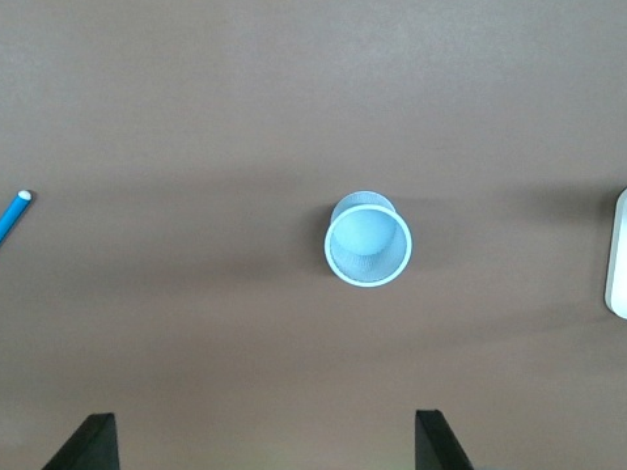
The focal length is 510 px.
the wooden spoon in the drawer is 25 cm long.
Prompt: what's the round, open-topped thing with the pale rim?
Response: a light blue cup

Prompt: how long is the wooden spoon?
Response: 25 cm

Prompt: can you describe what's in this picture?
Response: a light blue cup sits on a brownish-grey surface, with part of a blue stick at the left edge, part of a white object at the right edge and two dark gripper fingers at the bottom.

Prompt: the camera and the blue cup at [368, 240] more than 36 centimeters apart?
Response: Yes.

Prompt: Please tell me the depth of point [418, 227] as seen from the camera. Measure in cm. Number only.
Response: 63

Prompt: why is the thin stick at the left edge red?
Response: it's not red, it's blue

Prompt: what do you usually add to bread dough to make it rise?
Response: yeast

